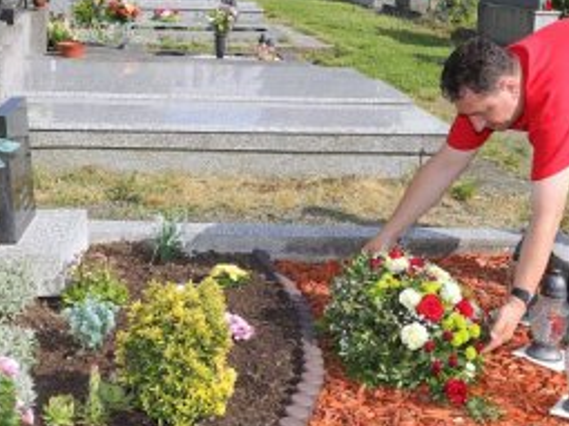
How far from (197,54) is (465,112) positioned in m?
8.87

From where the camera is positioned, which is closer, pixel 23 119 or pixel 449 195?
pixel 23 119

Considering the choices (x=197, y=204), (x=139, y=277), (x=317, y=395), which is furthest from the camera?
(x=197, y=204)

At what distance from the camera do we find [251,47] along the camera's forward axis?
43.4 ft

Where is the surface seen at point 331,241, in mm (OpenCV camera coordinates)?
(210, 127, 5085)

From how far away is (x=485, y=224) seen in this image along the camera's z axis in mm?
6370

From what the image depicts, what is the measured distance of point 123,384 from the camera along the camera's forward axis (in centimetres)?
333

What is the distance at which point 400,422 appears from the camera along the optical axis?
3444 millimetres

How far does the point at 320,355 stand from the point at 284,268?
113 cm

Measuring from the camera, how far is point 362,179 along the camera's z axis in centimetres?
726

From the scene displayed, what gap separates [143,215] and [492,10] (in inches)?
388

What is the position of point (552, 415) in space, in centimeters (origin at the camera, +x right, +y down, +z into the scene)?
(83, 63, 355)

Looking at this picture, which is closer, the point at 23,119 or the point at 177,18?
the point at 23,119

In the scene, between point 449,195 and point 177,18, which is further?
point 177,18

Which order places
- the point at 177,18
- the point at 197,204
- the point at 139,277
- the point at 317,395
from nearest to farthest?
the point at 317,395 → the point at 139,277 → the point at 197,204 → the point at 177,18

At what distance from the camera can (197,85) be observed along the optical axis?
912 cm

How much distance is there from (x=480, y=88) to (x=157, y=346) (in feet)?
4.22

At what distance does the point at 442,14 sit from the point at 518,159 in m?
11.8

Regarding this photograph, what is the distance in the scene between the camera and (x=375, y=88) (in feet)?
30.5

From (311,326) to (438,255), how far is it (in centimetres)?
129

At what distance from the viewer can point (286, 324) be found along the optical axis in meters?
4.12

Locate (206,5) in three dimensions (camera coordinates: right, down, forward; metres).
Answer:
(-1.18, -3.15, 17.17)

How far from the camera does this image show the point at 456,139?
405 cm
